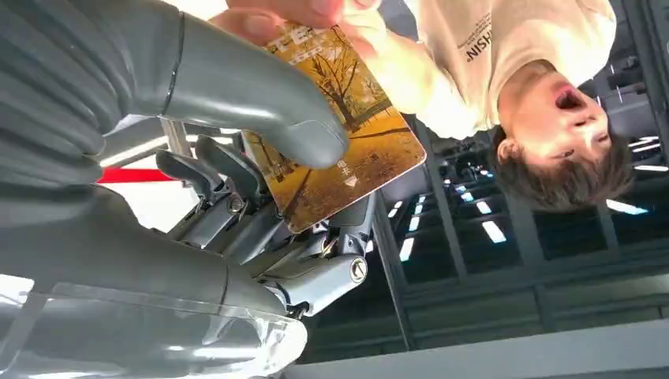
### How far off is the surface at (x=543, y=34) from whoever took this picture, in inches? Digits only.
24.5

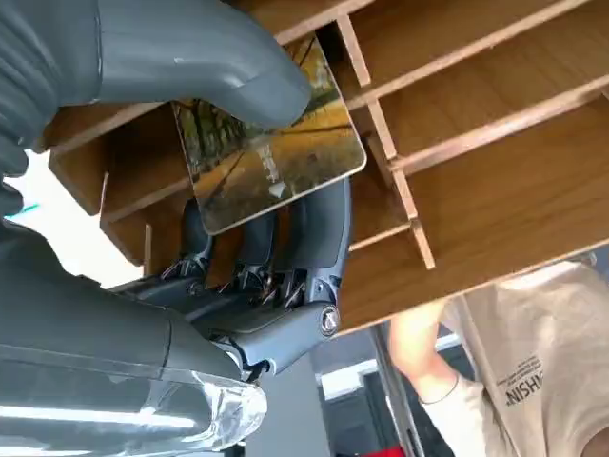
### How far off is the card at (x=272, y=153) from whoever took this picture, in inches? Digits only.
4.9

